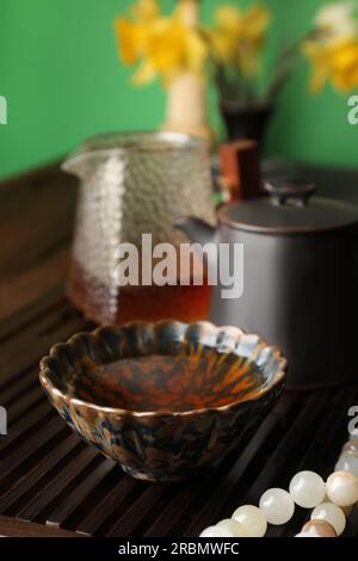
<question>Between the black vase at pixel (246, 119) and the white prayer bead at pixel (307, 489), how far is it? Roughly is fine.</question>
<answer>About 472 mm.</answer>
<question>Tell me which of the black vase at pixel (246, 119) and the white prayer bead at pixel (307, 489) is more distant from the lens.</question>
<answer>The more distant is the black vase.</answer>
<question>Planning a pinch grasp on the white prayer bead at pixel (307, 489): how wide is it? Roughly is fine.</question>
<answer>Probably around 12 mm.</answer>
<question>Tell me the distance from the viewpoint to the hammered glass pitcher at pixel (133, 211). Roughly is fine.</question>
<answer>Estimated at 609 mm.</answer>
